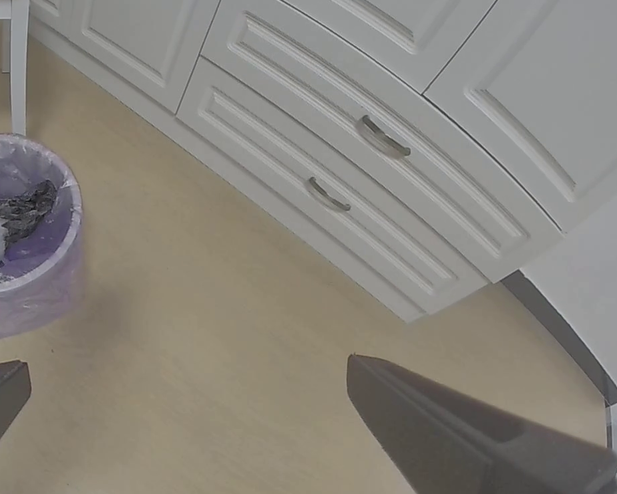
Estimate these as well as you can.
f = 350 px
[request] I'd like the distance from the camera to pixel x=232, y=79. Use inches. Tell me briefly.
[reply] Roughly 25.7 in.
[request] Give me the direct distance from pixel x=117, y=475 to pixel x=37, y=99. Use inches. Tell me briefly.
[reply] ~33.1 in
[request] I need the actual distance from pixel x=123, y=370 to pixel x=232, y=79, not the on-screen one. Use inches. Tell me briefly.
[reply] Approximately 23.3 in.
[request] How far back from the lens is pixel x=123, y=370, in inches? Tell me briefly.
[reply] About 19.7 in.
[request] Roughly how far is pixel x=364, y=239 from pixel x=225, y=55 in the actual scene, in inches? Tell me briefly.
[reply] Close to 19.7 in.
